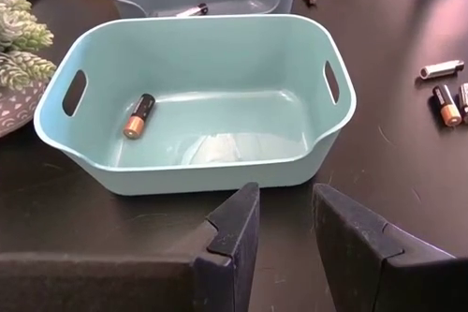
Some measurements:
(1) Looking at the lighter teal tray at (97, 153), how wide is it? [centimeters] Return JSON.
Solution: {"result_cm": 19.8}
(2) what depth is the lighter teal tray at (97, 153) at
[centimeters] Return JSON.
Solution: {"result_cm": 24.2}
